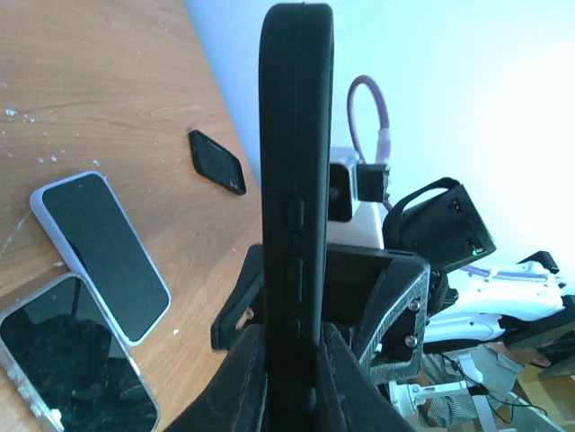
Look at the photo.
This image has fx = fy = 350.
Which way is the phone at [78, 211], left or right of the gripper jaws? left
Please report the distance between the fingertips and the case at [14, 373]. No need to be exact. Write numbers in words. twenty-one centimetres
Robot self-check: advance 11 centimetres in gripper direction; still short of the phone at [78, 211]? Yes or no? yes
